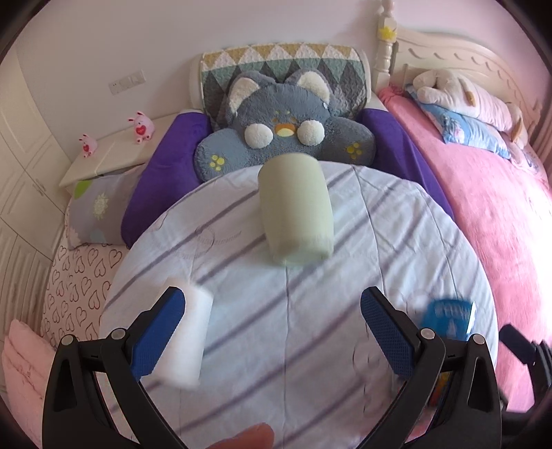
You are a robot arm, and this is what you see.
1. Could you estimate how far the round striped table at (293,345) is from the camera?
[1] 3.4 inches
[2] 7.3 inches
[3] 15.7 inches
[2] 7.3 inches
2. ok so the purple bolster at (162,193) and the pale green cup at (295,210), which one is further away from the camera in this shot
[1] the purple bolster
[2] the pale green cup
[1] the purple bolster
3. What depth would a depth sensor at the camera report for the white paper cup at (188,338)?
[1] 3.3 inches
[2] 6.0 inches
[2] 6.0 inches
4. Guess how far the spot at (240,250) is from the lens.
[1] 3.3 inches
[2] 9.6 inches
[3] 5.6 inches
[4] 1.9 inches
[2] 9.6 inches
